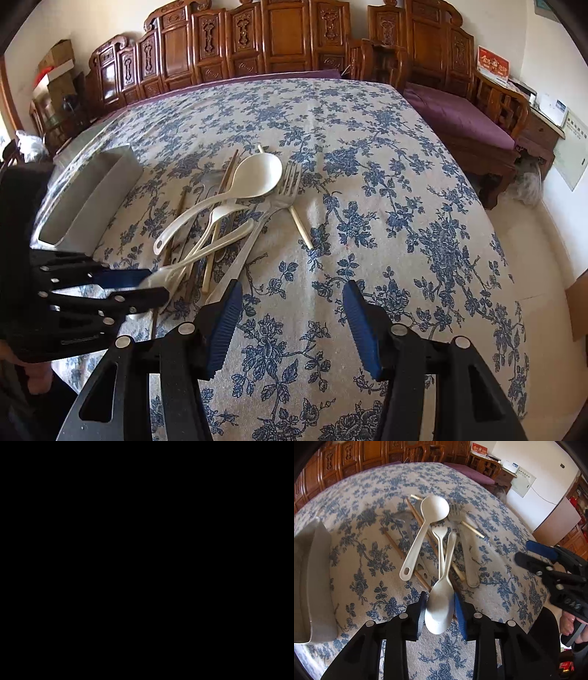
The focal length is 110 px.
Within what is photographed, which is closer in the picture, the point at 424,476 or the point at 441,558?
the point at 441,558

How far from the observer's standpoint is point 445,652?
10.8 cm

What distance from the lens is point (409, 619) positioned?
0.242ft

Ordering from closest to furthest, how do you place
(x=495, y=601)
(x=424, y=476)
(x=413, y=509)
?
(x=495, y=601)
(x=413, y=509)
(x=424, y=476)

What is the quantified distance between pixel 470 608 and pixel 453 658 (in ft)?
0.27

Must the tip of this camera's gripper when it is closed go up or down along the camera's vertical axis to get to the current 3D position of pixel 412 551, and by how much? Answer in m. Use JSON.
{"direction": "up", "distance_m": 0.054}

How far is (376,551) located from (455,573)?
0.407 ft

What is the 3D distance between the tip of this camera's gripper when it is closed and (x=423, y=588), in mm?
25

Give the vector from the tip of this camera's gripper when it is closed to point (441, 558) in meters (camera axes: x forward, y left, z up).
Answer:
(0.021, -0.001, 0.045)

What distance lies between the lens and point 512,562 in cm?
19.5

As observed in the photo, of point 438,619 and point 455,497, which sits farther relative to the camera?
point 455,497

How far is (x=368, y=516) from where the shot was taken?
0.18 meters

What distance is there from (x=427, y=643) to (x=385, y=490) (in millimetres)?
352

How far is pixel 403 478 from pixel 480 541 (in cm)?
32.7

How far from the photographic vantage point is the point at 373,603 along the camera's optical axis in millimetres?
118

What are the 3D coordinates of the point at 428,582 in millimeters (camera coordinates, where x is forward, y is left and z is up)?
(145, 16, -22)

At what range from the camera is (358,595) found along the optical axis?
0.385 feet

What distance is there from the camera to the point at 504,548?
0.21 metres

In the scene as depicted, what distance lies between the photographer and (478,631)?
6.3 centimetres

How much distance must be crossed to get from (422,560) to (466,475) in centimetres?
92.1

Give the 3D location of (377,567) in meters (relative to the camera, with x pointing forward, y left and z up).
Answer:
(0.141, 0.089, -0.002)

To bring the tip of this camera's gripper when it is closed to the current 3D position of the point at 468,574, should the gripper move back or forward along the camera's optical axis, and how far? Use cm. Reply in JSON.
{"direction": "forward", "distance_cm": 3.1}

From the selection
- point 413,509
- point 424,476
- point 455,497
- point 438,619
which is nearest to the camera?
point 438,619

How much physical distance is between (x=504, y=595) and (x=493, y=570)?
0.04 metres

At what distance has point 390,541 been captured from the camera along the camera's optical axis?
0.16 metres

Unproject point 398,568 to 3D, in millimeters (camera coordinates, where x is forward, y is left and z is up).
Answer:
(146, 56, -4)

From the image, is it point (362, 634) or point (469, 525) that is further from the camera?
point (469, 525)
